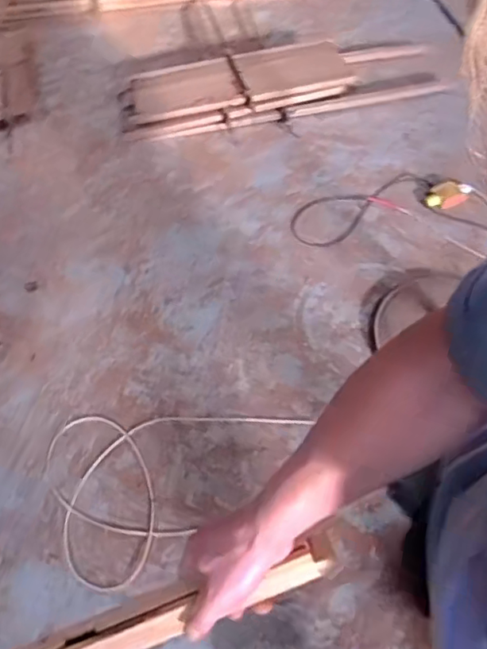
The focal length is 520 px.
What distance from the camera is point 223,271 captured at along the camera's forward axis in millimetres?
1651

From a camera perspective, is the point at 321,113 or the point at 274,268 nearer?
the point at 274,268

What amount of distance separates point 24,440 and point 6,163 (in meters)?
1.064

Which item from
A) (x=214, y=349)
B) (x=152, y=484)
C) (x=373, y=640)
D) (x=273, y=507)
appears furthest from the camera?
(x=214, y=349)

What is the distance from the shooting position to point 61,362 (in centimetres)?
152.5

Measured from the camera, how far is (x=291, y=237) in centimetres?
169.9

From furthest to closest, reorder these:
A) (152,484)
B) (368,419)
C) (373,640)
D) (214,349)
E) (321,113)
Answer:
(321,113), (214,349), (152,484), (373,640), (368,419)

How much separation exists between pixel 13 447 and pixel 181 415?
0.490 m

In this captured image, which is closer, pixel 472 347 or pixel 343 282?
pixel 472 347

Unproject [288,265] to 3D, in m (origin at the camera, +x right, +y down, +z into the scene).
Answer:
(0.135, -0.196, 1.664)

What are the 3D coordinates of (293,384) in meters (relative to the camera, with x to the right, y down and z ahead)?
(0.127, 0.147, 1.505)

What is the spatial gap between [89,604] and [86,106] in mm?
1669

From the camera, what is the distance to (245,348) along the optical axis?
156.1 centimetres

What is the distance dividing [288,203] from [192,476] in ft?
3.099

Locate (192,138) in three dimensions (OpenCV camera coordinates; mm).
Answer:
(-196, -714, 1901)

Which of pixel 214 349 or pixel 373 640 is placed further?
pixel 214 349

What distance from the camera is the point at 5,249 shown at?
5.684 ft

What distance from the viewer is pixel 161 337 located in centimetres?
156.9

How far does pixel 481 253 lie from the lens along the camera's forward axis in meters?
1.679

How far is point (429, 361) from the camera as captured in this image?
40.4 centimetres

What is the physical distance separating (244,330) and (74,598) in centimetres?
77.1

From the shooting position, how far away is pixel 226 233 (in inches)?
69.53

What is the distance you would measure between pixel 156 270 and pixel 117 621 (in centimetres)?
118.3
